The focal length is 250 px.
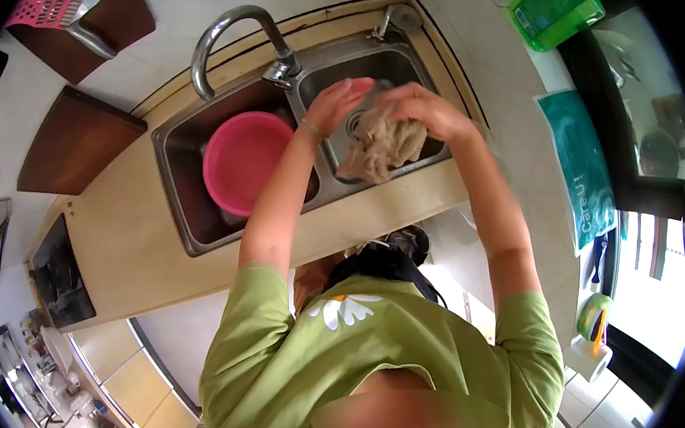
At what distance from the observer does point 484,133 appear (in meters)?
0.429

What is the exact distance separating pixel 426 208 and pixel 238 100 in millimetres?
649

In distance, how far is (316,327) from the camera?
233 millimetres

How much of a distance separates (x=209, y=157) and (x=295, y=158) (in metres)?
0.419

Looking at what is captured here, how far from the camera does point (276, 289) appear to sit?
9.86 inches

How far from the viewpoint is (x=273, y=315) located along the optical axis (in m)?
0.219

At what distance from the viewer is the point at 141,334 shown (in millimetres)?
1290

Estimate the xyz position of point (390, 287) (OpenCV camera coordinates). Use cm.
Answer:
(8.2, 12.4, 40.0)

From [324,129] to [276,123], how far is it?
290 millimetres

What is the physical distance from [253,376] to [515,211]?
334 millimetres

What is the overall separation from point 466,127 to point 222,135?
614 mm

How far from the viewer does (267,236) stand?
12.45 inches

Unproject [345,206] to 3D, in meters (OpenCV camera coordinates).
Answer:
(0.007, -0.015, 0.507)

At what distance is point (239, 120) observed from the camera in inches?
23.93

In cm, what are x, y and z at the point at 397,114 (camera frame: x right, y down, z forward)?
(5.9, -10.5, 24.2)

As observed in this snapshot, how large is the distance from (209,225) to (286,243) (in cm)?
41.9

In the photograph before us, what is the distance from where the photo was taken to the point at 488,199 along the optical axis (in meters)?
0.269

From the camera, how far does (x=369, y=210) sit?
0.510 meters
